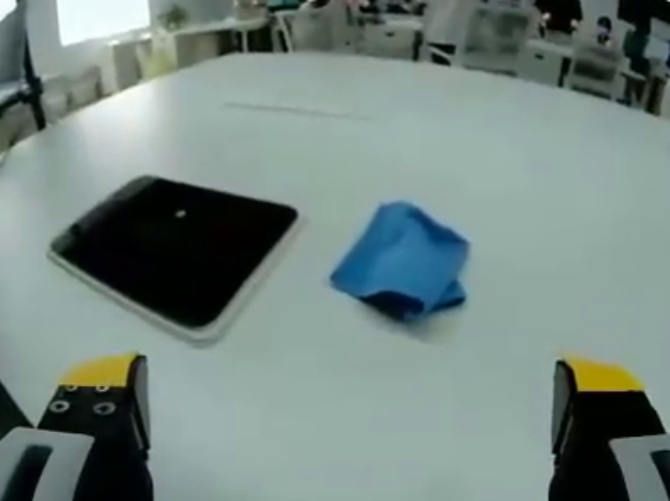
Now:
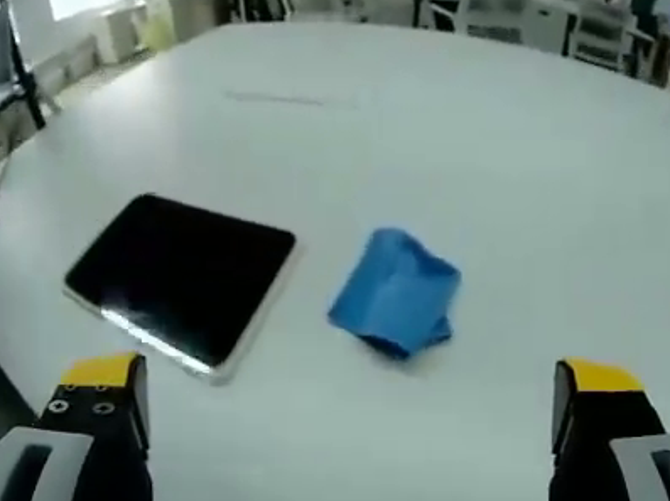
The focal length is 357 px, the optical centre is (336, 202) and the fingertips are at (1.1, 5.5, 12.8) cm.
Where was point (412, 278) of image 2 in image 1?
[420, 244]
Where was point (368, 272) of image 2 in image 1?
[373, 239]
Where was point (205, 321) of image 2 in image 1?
[196, 284]
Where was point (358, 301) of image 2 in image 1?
[363, 264]
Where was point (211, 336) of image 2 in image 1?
[202, 297]
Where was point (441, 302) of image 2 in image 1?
[451, 267]
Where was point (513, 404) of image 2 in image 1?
[523, 383]
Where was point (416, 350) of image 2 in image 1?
[426, 311]
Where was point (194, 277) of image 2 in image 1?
[190, 244]
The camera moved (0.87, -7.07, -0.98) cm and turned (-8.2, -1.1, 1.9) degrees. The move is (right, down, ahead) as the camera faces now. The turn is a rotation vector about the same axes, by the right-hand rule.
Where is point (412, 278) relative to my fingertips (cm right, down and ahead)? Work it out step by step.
Same point in image 1: (420, 244)
Lens distortion: small
With the camera's turn undone = (420, 244) rotated by (8.2, 1.1, -1.9) degrees = (427, 190)
Parallax in y = 190 - 278 = -88 px
Pixels from centre = 190 - 202 = -12 px
Depth = (focal length * move down - pixels from centre * move ahead) / parallax = (357 * (-7.07) - (-12) * (-0.98)) / (-88) = (-2523.99 - 11.76) / (-88) = -2535.75 / (-88) = 28.8 cm
Right of the camera ~ 6.3 cm
Down from the camera ~ 6.4 cm
From the fingertips = (right, down, depth) - fingertips = (6.3, 6.4, 28.8) - (1.1, 5.5, 12.8) = (5.2, 0.9, 16.0) cm
Between the fingers? no
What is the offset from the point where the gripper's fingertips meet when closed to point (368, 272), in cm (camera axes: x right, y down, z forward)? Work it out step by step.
Same point in image 1: (373, 239)
Lens distortion: small
With the camera's turn undone = (373, 239) rotated by (8.2, 1.1, -1.9) degrees = (380, 186)
Parallax in y = 186 - 272 = -86 px
Pixels from centre = 186 - 202 = -16 px
Depth = (focal length * move down - pixels from centre * move ahead) / parallax = (357 * (-7.07) - (-16) * (-0.98)) / (-86) = (-2523.99 - 15.68) / (-86) = -2539.67 / (-86) = 29.5 cm
Right of the camera = (x - centre x) * depth / focal length = (368 - 336) * 29.5 / 357 = 2.6 cm
Down from the camera = (y - centre y) * depth / focal length = (272 - 202) * 29.5 / 357 = 5.8 cm
From the fingertips = (right, down, depth) - fingertips = (2.6, 5.8, 29.5) - (1.1, 5.5, 12.8) = (1.5, 0.3, 16.7) cm
Between the fingers? no
